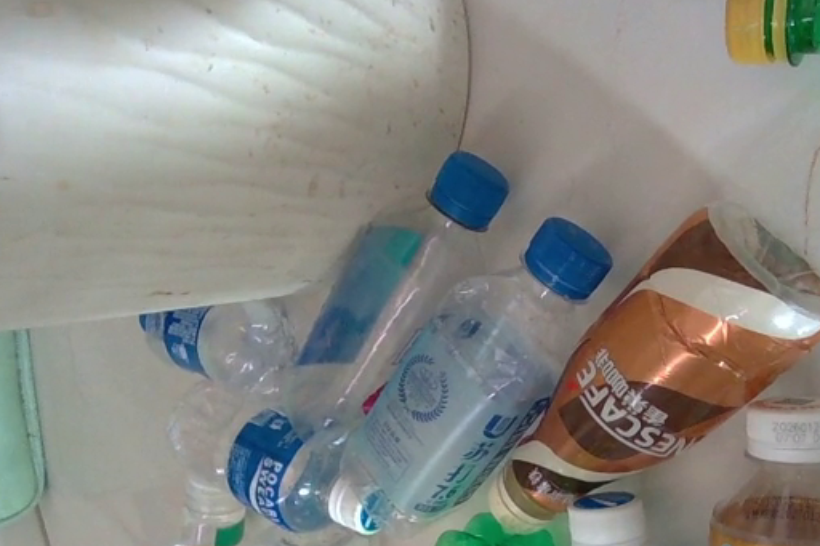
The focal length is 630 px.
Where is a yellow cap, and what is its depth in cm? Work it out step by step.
Position in the image: (748, 29)
Edge pixels: (726, 19), (783, 19)
Size in pixels = 783 - 726 = 57 px
True size ≈ 1.7 cm
Distance = focal length * true size / size in pixels = 630 * 1.7 / 57 = 18.8 cm
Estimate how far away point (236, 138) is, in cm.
21.0
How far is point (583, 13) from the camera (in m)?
0.26
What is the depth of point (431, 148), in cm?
29.1
